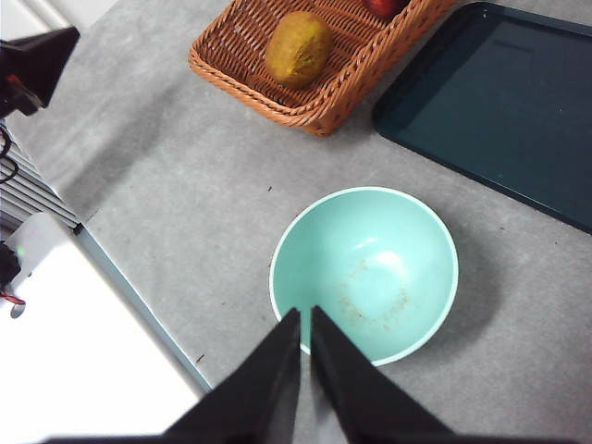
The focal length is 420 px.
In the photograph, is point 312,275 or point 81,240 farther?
point 81,240

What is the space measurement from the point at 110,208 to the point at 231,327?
21.1cm

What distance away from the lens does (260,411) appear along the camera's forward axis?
0.07 metres

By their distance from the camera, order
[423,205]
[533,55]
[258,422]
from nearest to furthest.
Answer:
1. [258,422]
2. [423,205]
3. [533,55]

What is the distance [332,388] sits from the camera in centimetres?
8.1

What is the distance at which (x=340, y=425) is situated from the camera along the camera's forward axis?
0.08 m

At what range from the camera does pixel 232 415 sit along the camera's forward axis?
7.1 centimetres

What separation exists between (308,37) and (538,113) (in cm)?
20.0

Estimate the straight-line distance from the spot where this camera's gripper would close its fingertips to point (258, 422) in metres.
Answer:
0.06

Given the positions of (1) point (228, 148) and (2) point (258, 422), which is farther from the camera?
(1) point (228, 148)

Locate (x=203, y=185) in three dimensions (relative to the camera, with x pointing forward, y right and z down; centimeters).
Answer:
(41.6, -10.0, -3.5)

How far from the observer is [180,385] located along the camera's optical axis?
1.070 feet

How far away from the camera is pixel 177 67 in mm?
524

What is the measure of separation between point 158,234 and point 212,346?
133mm

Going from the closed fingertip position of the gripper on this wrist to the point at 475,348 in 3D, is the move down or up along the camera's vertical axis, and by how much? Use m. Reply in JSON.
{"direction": "down", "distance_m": 0.052}

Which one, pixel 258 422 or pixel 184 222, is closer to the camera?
pixel 258 422

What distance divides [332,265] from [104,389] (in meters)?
0.22

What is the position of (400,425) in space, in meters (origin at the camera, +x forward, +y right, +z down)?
(0.068, 0.016, 0.033)

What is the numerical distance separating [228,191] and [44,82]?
7.35 inches

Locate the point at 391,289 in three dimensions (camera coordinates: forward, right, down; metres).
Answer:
(0.303, 0.064, 0.050)

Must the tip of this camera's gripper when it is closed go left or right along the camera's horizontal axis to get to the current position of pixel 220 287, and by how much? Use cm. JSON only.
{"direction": "left", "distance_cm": 7.2}

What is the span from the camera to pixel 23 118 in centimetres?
59.8

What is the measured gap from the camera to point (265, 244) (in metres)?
0.36

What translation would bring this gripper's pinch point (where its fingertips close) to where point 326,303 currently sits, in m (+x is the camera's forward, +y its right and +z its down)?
(0.189, 0.016, 0.033)

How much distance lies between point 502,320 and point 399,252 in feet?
0.26

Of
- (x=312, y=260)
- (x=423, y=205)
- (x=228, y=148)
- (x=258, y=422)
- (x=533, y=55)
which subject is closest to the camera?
(x=258, y=422)

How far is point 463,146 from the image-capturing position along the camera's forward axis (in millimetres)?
332
